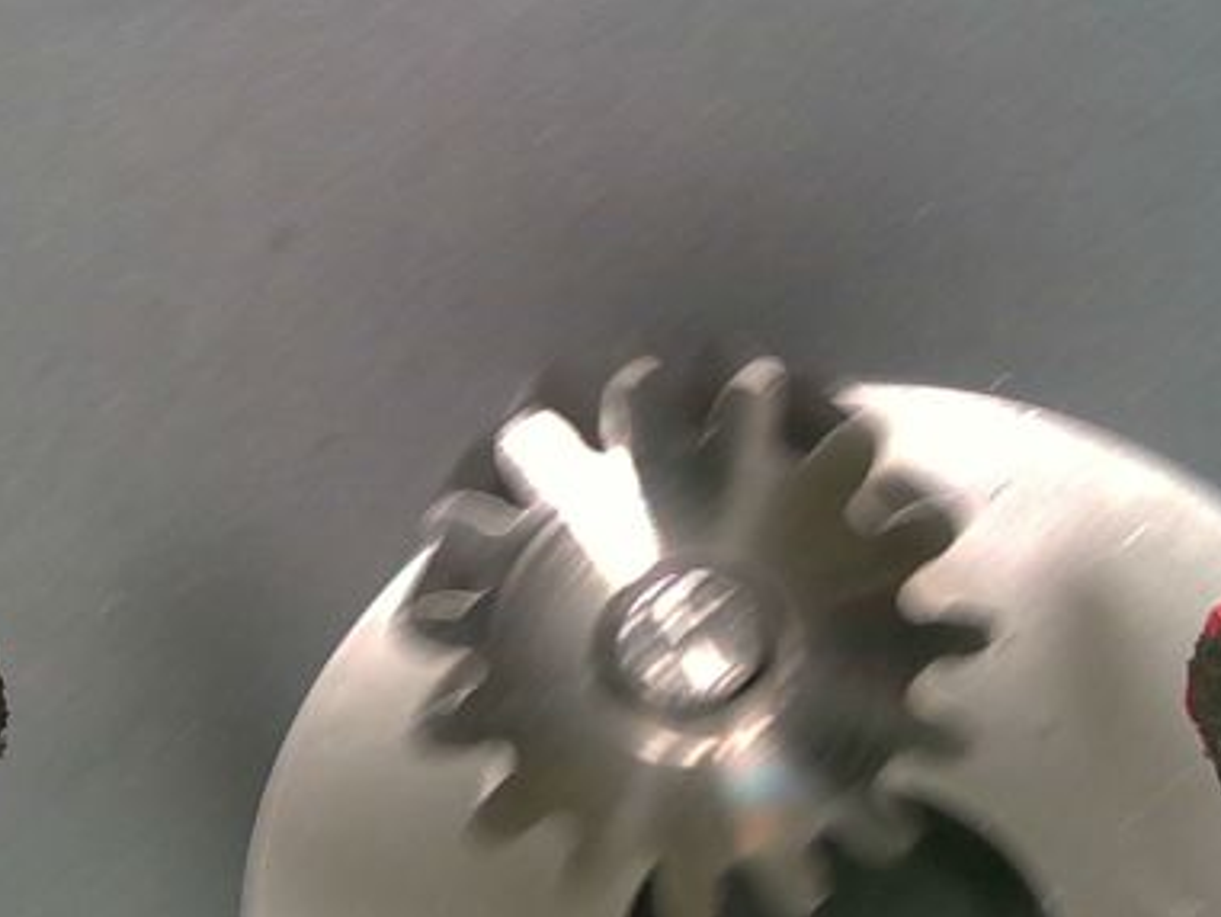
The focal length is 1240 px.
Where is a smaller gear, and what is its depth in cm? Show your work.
Position in the image: (664, 597)
Opposite edges: (442, 500), (921, 752)
Apparent size = sqrt((921 - 442)^2 + (752 - 500)^2) = 541 px
Physical size: about 4.6 cm
Distance = focal length * physical size / apparent size = 1240 * 4.6 / 541 = 10.5 cm
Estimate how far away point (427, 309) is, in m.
0.138
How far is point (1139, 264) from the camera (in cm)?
13.2
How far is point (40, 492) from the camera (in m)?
0.145
